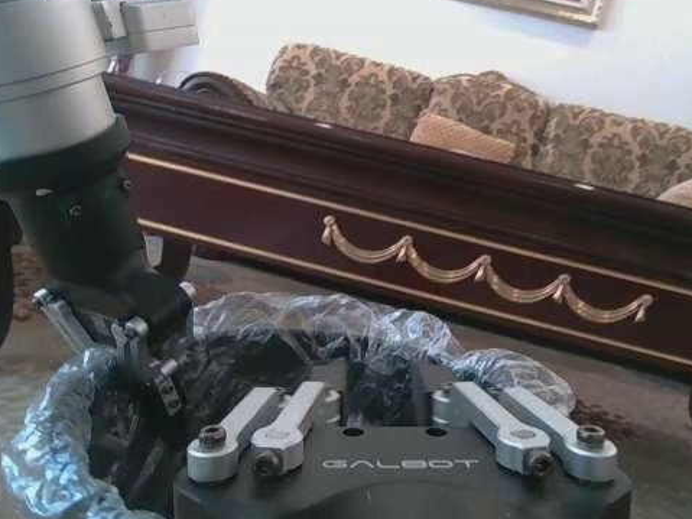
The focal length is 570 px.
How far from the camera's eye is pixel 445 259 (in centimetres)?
78.7

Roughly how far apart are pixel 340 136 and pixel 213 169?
7.71 inches

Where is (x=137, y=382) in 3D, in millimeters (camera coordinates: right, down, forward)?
(-108, 64, 295)

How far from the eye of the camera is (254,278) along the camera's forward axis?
196.5 centimetres

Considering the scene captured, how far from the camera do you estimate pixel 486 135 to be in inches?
99.12

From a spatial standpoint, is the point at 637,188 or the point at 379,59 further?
the point at 379,59

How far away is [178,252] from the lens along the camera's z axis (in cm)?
160.8

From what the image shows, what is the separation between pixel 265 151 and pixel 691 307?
24.27 inches

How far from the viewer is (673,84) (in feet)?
8.73

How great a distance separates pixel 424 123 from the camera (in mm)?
2508

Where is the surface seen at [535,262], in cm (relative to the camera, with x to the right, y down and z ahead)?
(25.8, 0.4, 76.8)

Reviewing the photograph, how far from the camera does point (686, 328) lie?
0.76 m

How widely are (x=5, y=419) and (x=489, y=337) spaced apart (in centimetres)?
143.2

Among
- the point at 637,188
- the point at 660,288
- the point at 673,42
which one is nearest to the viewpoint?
the point at 660,288

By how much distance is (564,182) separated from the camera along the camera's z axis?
2.398ft

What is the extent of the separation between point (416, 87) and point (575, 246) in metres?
1.98

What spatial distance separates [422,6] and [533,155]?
0.96 metres

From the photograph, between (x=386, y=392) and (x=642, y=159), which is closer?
(x=386, y=392)

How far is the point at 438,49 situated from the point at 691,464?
2194 millimetres

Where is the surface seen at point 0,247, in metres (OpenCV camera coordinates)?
(-0.558, -0.019, 0.915)

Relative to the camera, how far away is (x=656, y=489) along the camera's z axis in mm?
1082

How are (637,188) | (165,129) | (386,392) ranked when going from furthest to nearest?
(637,188), (165,129), (386,392)

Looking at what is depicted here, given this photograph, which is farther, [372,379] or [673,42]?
[673,42]
